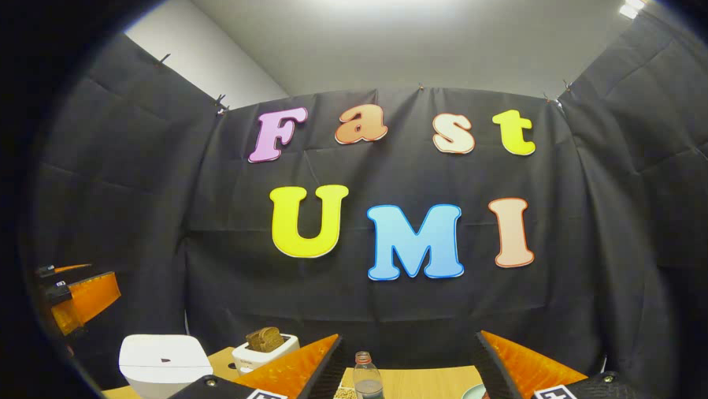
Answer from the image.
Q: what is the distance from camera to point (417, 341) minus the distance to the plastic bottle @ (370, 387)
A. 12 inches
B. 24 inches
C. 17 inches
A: C
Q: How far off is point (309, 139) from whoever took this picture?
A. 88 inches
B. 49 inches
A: B
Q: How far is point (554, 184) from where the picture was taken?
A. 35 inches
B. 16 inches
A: A
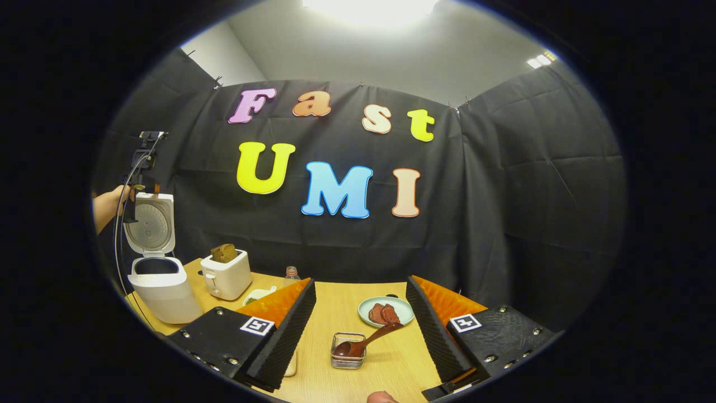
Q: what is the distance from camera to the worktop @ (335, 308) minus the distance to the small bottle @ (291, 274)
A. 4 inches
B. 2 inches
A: A
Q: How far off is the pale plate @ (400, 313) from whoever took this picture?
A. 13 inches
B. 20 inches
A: B
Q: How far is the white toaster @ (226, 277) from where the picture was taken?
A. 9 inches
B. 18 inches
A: B
